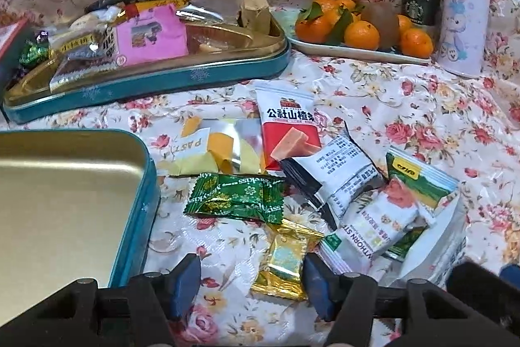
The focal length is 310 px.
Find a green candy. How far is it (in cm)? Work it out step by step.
Location: (236, 201)
Edges: (191, 191), (283, 201)
Apparent size = √((283 - 191)² + (201 - 191)²) = 93 px
Physical size ≈ 5.6 cm
Distance from the camera = focal length × physical size / apparent size = 310 × 5.6 / 93 = 18.7 cm
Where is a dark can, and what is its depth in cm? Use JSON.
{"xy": [419, 4], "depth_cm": 31.3}
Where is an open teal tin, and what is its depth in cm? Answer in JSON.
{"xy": [133, 218], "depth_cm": 14.8}
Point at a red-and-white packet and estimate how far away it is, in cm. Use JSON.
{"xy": [289, 123], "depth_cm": 21.1}
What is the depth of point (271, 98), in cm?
21.8
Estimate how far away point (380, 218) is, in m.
0.154
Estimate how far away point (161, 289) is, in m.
0.101
